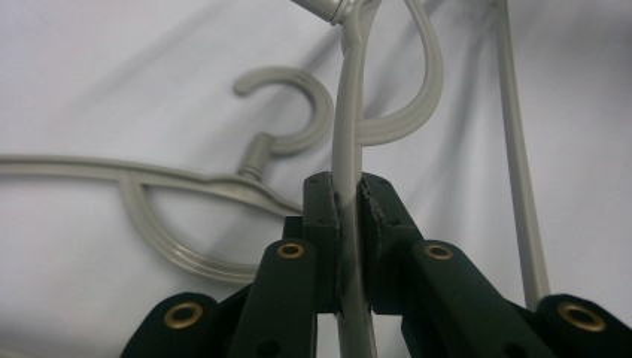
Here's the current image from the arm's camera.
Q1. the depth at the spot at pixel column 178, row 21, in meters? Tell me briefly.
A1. Estimated at 0.223 metres.

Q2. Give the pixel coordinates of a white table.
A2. column 112, row 60

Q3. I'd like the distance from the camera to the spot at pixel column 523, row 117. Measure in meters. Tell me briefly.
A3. 0.216 metres or so.

